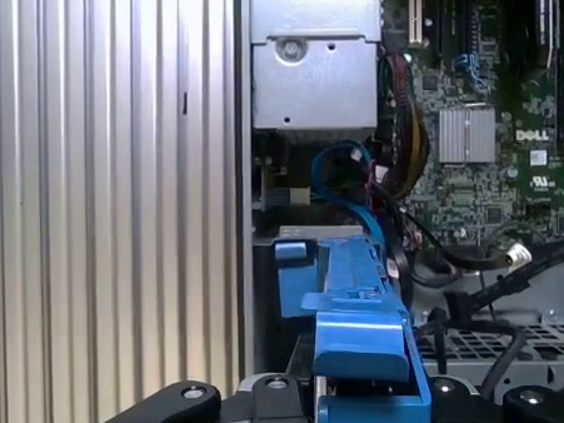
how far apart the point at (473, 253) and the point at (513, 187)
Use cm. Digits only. 6.1
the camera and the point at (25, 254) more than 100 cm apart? nope
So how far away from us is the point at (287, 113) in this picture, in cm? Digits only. 24.8
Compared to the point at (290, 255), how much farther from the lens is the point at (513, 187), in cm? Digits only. 12.2
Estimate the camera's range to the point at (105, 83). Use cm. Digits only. 42.2
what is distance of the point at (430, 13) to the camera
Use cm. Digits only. 37.4
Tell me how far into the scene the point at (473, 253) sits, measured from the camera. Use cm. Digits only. 38.5
